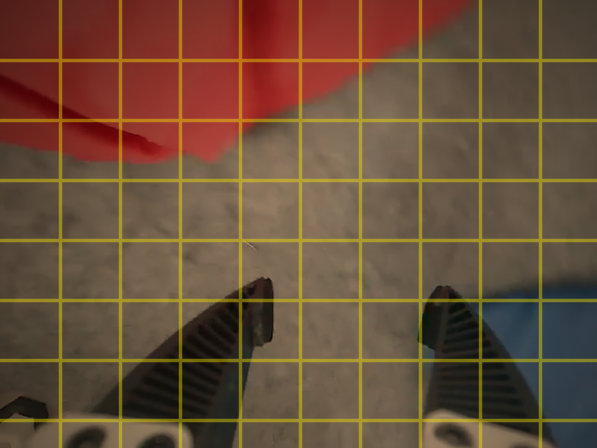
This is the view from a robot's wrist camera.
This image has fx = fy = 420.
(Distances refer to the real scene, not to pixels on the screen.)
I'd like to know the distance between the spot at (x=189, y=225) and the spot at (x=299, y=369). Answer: About 0.102 m
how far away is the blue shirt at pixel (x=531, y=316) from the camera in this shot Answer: About 0.238 m
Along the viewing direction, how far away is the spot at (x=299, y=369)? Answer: About 0.239 m
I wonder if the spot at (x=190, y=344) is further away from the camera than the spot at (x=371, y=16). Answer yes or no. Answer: No
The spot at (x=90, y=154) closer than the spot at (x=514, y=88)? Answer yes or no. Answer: Yes
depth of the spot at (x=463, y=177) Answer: About 0.230 m
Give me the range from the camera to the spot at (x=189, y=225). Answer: About 0.210 m
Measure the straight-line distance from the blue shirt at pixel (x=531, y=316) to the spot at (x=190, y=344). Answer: About 0.208 m
